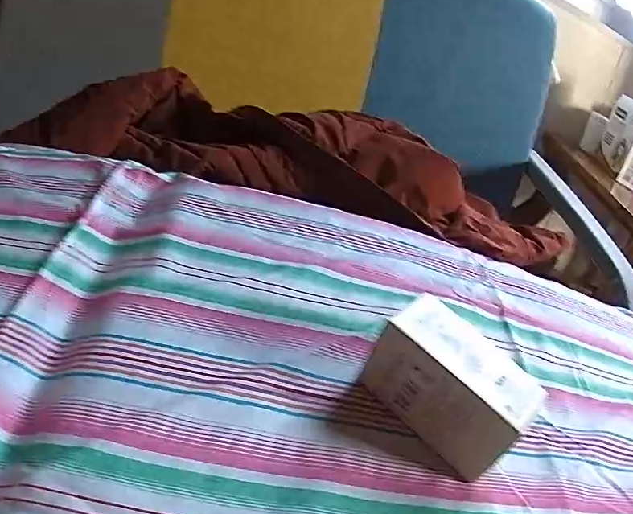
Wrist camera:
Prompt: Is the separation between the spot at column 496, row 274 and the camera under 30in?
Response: yes

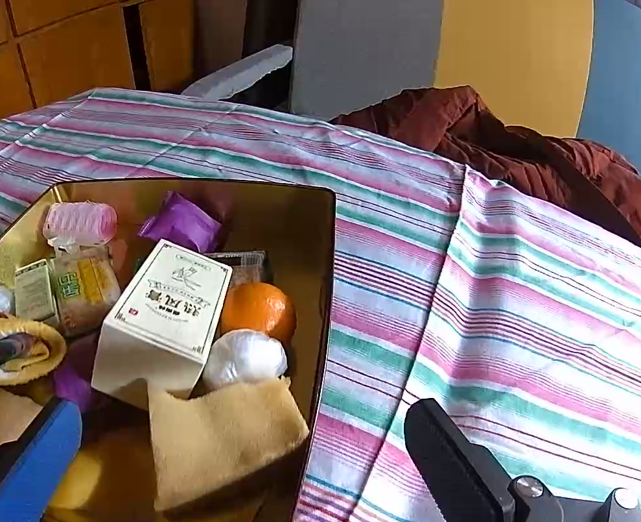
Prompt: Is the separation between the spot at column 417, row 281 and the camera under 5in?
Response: no

